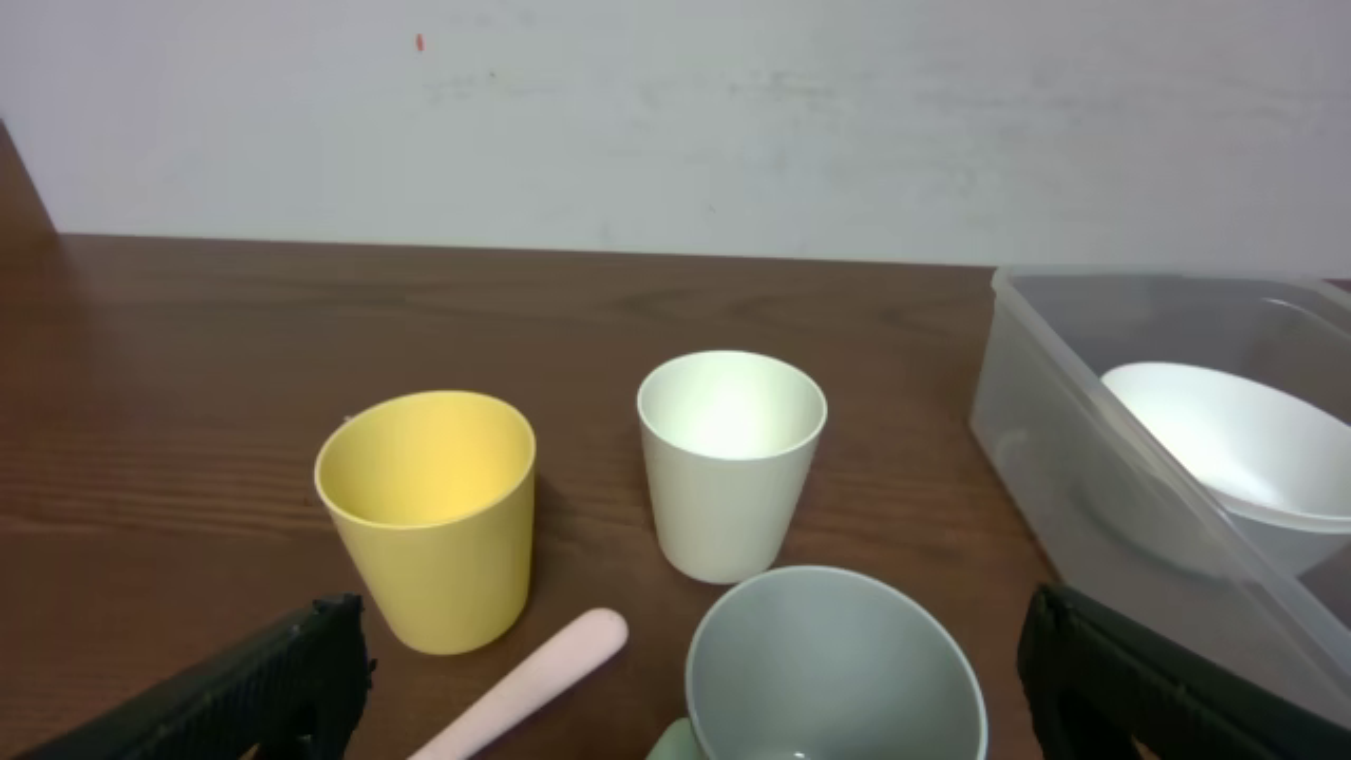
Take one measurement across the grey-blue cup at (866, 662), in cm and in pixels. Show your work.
Actual size ≈ 7.4 cm
Endpoints: (687, 662), (967, 662)
Apparent size = 967 - 687 = 280 px
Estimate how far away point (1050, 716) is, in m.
0.088
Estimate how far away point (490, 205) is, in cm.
57.8
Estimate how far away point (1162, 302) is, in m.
0.369
